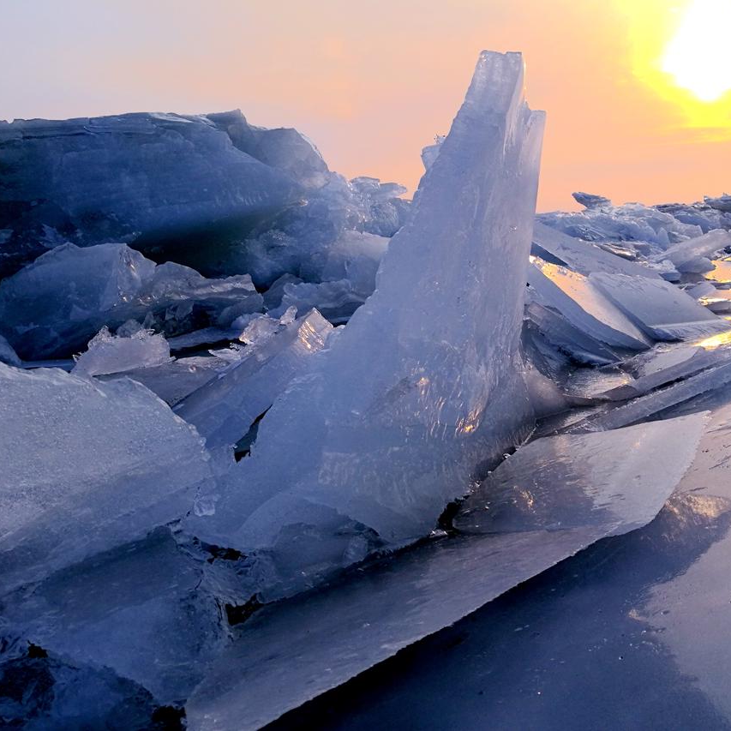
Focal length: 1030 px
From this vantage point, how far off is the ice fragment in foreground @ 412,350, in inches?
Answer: About 63.1in
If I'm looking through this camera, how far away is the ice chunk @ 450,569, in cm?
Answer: About 146.6cm
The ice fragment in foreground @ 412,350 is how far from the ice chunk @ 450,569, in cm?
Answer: About 34.7cm
